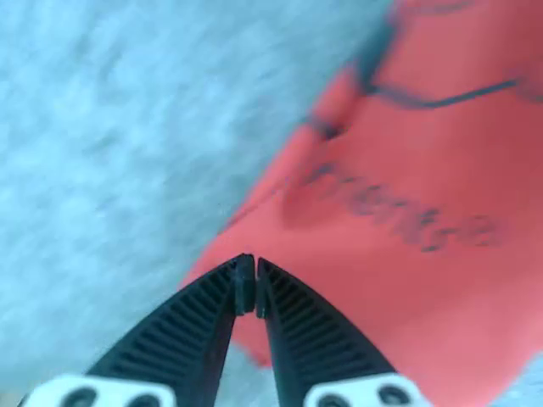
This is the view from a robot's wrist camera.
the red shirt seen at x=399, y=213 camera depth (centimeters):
16
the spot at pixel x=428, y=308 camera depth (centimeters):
18
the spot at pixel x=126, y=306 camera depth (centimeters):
20
